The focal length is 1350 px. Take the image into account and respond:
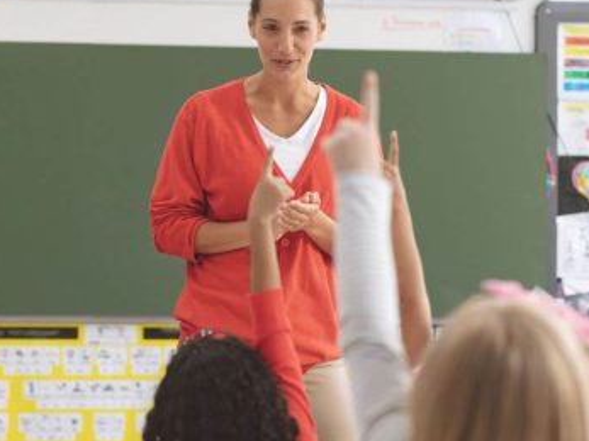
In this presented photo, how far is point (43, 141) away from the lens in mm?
5007

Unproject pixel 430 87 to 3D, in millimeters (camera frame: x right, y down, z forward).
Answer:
(517, -508, 5176)

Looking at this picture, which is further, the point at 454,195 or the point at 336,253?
the point at 454,195

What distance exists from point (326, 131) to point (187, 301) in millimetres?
458

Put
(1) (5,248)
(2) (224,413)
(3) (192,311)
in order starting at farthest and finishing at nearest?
(1) (5,248)
(3) (192,311)
(2) (224,413)

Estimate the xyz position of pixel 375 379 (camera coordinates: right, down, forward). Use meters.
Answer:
(0.09, 0.17, 1.43)

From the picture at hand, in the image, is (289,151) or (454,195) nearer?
(289,151)

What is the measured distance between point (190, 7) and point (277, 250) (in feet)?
8.42

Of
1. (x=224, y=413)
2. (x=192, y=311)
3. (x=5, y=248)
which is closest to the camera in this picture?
(x=224, y=413)

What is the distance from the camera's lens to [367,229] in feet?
4.77

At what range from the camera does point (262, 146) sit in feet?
9.28

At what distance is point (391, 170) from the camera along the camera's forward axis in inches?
84.6

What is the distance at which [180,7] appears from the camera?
5130mm

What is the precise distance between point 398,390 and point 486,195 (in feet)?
12.5

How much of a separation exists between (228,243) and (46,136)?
2436 millimetres

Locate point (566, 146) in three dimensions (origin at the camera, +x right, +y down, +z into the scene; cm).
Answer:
(106, -29, 531)

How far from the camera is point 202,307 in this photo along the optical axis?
279cm

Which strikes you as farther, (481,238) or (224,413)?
(481,238)

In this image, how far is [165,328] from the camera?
16.8ft

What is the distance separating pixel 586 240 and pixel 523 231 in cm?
29

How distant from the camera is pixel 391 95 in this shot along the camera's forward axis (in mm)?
5160

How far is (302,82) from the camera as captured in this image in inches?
113

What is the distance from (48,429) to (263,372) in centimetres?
322
